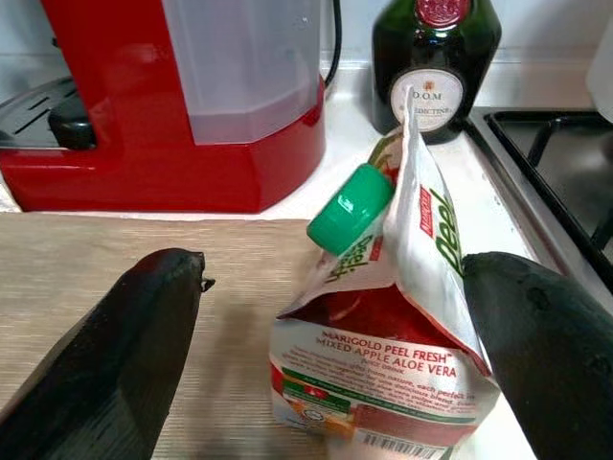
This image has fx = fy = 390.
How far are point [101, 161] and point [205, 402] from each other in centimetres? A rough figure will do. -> 17 cm
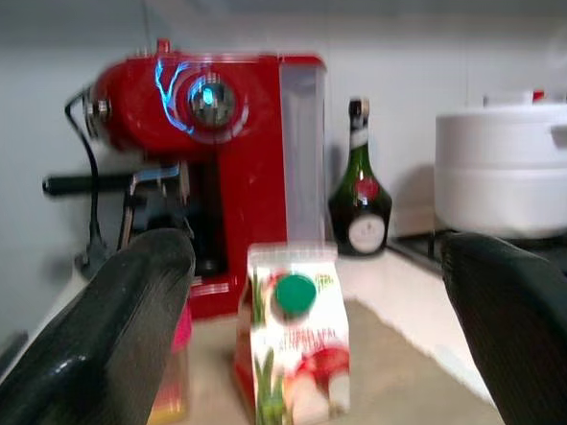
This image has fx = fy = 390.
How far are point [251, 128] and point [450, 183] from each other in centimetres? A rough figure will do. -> 32 cm
